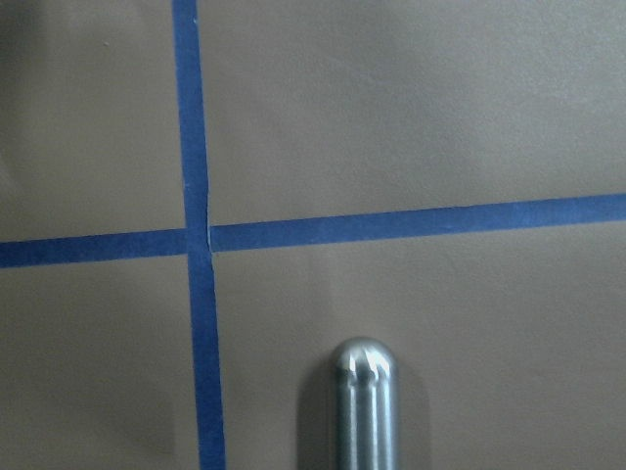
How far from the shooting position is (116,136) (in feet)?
0.57

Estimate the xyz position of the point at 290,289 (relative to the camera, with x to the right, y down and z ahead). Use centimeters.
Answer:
(-0.8, 1.9, 16.9)

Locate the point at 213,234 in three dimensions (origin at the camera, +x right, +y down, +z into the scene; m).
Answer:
(-0.038, -0.001, 0.171)

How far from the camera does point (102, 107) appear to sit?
6.92 inches

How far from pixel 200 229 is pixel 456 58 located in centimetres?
11.5

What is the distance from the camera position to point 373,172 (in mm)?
169

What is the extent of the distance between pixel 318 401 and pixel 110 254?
0.314ft

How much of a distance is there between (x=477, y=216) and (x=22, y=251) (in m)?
0.17

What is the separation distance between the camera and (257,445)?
0.546 feet

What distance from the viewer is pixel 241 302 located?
0.556ft

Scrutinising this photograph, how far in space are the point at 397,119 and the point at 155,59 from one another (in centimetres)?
9.6

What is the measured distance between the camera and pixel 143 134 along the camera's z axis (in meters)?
0.17

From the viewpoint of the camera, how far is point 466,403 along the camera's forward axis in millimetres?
164

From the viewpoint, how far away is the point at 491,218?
0.546ft

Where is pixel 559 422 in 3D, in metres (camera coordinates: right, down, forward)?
(0.088, 0.066, 0.162)

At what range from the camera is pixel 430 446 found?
0.16 m

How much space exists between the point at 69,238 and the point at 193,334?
6.0cm

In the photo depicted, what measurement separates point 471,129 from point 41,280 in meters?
0.17
